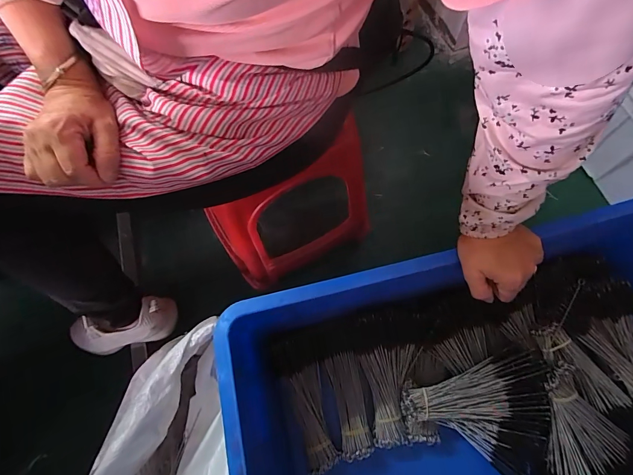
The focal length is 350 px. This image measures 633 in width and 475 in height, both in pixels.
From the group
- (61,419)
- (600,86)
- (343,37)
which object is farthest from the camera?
(61,419)

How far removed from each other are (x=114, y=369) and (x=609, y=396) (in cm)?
118.5

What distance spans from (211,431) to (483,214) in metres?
0.40

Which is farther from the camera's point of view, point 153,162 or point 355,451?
point 355,451

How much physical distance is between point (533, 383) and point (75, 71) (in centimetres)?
67.5

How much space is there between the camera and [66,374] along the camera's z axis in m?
0.96

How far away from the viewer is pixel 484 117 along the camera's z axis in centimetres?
30.1

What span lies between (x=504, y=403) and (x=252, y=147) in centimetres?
49.5

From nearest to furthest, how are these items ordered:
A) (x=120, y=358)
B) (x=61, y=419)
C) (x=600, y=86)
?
(x=600, y=86)
(x=61, y=419)
(x=120, y=358)

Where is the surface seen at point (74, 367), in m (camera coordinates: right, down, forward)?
(-0.647, 0.346, 0.978)

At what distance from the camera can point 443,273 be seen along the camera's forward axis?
0.47 metres

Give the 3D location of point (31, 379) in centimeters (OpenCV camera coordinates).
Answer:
(-67.4, 33.4, 86.9)

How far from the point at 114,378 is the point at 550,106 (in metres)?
1.23

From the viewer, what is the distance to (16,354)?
2.807 ft

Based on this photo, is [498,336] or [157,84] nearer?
[157,84]

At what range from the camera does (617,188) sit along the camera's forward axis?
0.85 m

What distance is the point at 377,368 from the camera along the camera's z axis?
53.2 centimetres

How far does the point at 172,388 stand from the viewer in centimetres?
41.5

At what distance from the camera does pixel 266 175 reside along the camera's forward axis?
0.90 metres

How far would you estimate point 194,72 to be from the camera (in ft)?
1.02

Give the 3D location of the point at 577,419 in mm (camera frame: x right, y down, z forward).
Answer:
(369, 256, 490)

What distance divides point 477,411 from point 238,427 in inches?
13.94

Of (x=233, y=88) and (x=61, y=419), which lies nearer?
(x=233, y=88)
